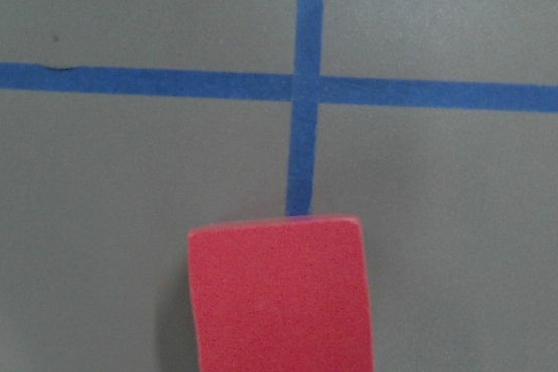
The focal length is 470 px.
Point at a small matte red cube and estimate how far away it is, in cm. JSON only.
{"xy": [280, 300], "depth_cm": 13.4}
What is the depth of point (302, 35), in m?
0.177
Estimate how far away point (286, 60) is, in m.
0.178
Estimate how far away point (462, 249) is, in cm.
18.0
